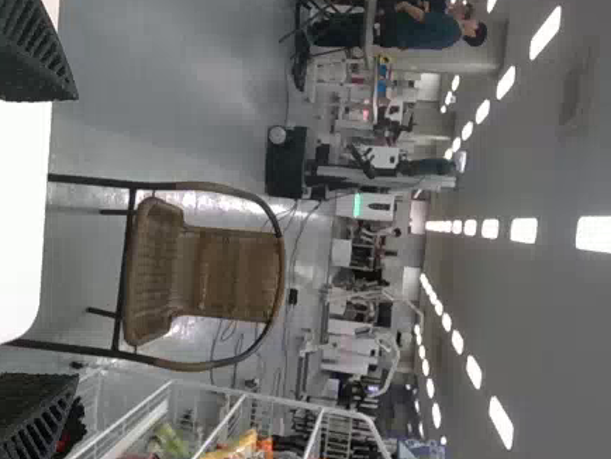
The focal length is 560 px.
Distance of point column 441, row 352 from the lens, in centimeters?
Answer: I'd estimate 943.4 cm.
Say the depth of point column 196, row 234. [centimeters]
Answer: Estimated at 186.9 cm.
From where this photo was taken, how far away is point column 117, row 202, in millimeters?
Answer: Depth: 2193 mm.
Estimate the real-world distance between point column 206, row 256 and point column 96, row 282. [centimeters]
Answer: They're about 51.5 cm apart.
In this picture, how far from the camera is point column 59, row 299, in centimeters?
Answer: Estimated at 186.1 cm.
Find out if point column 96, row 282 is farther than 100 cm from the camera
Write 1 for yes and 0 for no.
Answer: 1
